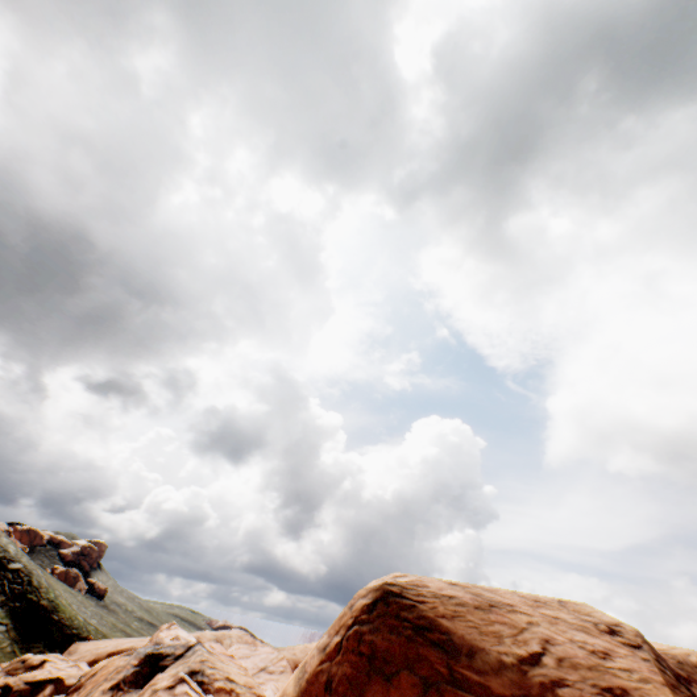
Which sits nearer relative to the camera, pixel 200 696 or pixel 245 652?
pixel 200 696

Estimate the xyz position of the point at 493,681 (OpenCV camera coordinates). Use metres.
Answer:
(3.21, 7.40, 8.61)

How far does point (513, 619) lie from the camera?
1078 cm

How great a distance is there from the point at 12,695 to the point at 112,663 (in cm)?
504

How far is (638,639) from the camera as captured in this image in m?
11.6

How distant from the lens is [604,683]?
8.92 m

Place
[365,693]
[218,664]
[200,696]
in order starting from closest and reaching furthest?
1. [365,693]
2. [200,696]
3. [218,664]

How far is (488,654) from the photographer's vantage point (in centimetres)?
920

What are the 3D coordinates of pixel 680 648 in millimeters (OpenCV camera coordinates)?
(13986, 12750, 16249)

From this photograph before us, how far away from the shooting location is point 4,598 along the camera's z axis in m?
37.0

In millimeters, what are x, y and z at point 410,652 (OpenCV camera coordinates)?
(1473, 7180, 9266)

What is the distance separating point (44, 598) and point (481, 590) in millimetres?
45594

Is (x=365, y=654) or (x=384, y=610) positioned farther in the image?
(x=384, y=610)

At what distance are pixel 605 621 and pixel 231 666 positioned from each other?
652 inches

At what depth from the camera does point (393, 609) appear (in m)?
10.3

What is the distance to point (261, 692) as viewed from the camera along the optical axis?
18197 millimetres

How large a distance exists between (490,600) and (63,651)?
43113 millimetres

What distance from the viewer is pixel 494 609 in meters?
11.1

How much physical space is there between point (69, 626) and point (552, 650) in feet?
154

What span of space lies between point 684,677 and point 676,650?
275 centimetres

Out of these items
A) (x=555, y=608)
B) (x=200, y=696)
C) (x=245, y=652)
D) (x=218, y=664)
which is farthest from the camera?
(x=245, y=652)

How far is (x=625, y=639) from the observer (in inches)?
451

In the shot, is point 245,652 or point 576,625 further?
point 245,652
